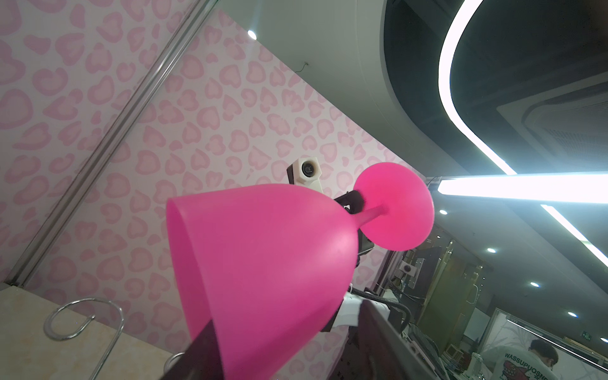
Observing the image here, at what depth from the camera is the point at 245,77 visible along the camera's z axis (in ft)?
2.398

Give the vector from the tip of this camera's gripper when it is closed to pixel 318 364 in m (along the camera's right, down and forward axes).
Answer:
(0.089, 0.570, 0.714)

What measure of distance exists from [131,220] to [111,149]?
0.204 meters

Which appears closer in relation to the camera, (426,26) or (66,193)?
(66,193)

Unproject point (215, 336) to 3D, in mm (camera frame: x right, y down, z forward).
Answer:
(-27, 45, 71)

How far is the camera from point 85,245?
0.624 metres

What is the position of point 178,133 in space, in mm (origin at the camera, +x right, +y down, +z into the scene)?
(-376, -170, 682)

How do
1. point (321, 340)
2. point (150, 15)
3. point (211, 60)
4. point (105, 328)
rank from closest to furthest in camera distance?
point (150, 15) < point (105, 328) < point (211, 60) < point (321, 340)

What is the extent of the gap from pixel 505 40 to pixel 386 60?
837 millimetres

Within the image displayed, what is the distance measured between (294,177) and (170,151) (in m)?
0.559

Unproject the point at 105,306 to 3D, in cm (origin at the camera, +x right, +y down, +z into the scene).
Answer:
(-57.3, 32.6, 63.8)

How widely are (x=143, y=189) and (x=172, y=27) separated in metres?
0.459

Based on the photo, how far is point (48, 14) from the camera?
1.151 feet

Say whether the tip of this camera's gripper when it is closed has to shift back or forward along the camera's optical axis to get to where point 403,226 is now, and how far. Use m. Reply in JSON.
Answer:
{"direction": "forward", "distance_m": 0.087}

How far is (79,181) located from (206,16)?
1.962 feet

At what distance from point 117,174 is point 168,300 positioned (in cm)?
40.0

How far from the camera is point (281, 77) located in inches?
30.13

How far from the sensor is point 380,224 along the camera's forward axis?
0.196 meters

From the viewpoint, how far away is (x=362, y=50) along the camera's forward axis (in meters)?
1.978

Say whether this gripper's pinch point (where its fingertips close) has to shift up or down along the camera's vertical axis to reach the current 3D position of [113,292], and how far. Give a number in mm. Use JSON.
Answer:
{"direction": "down", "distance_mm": 240}

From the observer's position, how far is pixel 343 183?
83.7 centimetres

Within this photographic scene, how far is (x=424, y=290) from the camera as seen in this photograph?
70.1 cm

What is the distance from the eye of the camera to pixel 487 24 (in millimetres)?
1537

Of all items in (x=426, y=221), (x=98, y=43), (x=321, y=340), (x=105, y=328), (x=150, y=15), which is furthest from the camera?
(x=321, y=340)

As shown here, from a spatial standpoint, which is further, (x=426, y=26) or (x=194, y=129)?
(x=426, y=26)

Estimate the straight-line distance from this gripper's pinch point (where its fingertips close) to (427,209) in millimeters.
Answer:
135

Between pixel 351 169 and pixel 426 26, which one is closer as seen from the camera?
pixel 351 169
